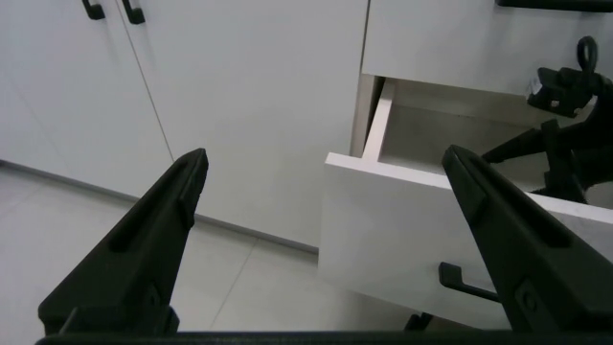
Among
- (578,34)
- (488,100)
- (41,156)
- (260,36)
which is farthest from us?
(41,156)

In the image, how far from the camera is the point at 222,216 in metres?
0.722

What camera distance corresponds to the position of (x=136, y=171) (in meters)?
0.717

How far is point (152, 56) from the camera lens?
0.511m

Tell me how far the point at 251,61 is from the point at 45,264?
2.457ft

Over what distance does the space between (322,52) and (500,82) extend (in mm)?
227

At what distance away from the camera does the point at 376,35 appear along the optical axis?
39.3cm

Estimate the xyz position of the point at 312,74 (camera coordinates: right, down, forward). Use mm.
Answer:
(12, -145, 449)

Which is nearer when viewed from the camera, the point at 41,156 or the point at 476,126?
the point at 476,126

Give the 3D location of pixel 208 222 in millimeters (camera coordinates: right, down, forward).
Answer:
(-257, 126, 841)

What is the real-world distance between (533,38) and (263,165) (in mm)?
430

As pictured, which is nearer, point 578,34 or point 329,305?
point 578,34

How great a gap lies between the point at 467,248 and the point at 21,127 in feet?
3.199

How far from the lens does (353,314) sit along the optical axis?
0.675 metres

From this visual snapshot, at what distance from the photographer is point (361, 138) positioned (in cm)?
49.3

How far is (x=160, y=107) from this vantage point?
0.575 meters

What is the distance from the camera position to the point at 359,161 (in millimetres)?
299

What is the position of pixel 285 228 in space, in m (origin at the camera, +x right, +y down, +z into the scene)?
(-0.040, 0.113, 0.678)

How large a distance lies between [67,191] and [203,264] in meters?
0.515

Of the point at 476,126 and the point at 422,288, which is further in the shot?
the point at 476,126

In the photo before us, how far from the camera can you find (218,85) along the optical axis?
1.663ft

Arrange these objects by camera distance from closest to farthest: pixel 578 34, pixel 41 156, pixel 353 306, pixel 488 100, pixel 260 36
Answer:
1. pixel 578 34
2. pixel 260 36
3. pixel 488 100
4. pixel 353 306
5. pixel 41 156

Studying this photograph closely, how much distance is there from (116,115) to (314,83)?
42.5 centimetres
